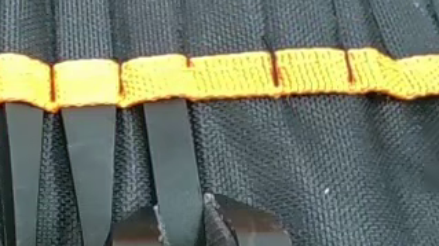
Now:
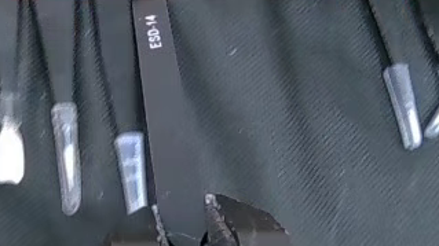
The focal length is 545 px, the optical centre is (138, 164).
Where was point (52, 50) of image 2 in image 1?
[90, 193]
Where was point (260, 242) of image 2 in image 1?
on the gripper
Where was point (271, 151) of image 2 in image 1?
out of view
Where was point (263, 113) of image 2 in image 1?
out of view
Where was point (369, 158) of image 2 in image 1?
out of view
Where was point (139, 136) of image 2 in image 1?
out of view
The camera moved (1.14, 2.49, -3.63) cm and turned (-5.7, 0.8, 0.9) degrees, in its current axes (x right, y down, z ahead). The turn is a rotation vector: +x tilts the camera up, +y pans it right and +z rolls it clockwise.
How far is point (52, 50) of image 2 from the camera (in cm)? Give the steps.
In image 1: (90, 193)
Lens distortion: small
With the camera's turn undone = (90, 193) rotated by (5.7, -0.8, -0.9) degrees = (82, 140)
Shift in y = 140 − 50 = 90 px
Pixels from centre = 140 − 164 = -24 px
Depth = (focal length × move down − pixels from centre × move ahead) ÷ shift = (545 × 2.49 − (-24) × (-3.63)) ÷ 90 = (1357.05 − 87.12) ÷ 90 = 1269.93 ÷ 90 = 14.1 cm
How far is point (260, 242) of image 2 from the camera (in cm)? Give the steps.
In image 1: it moves with the camera, so can't triangulate
Depth ≈ 7.5 cm
